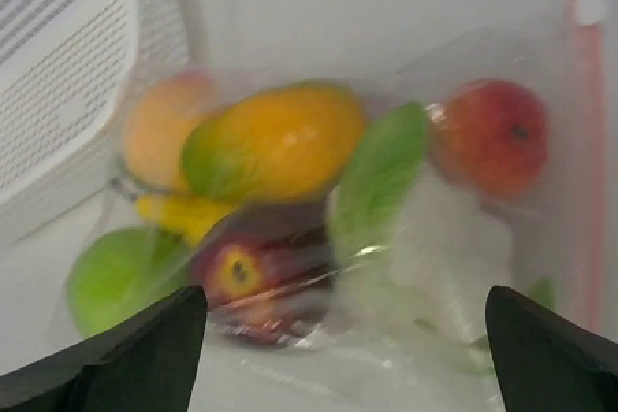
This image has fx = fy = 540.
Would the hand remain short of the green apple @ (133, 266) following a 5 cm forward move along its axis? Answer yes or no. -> Yes
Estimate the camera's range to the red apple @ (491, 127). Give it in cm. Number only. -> 26.5
